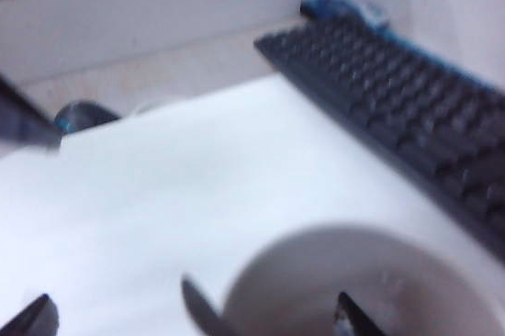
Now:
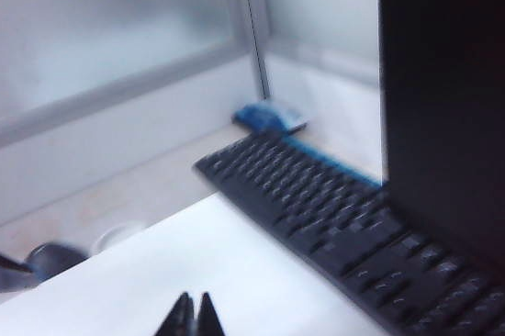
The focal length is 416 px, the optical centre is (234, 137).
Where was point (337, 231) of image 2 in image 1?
[430, 127]
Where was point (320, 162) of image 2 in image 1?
[414, 52]
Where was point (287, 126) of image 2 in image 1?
[367, 21]
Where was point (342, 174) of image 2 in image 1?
[444, 68]
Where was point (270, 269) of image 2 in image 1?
[336, 160]
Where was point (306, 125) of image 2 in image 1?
[387, 25]
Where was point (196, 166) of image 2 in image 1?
[258, 43]
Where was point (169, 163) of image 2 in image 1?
[222, 46]
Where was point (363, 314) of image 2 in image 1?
[454, 225]
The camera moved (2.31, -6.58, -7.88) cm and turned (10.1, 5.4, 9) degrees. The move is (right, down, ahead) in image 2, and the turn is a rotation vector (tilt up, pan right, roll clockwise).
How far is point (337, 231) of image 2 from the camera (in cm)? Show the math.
In image 1: (430, 127)
Lens distortion: small
Corrected for the turn = (430, 127) rotated by (-10.1, -5.4, -9) degrees = (387, 173)
Disparity in y = 173 - 231 = -58 px
Pixels from centre = 173 - 137 = 36 px
Depth = (focal length * move down - pixels from centre * move ahead) / disparity = (416 * (-6.58) - 36 * (-7.88)) / (-58) = (-2737.28 - (-283.68)) / (-58) = -2453.6 / (-58) = 42.3 cm
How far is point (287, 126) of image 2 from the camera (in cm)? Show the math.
In image 1: (367, 21)
Lens distortion: small
Corrected for the turn = (367, 21) rotated by (-10.1, -5.4, -9) degrees = (308, 84)
Disparity in y = 84 - 126 = -42 px
Pixels from centre = 84 - 137 = -53 px
Depth = (focal length * move down - pixels from centre * move ahead) / disparity = (416 * (-6.58) - (-53) * (-7.88)) / (-42) = (-2737.28 - 417.64) / (-42) = -3154.92 / (-42) = 75.1 cm
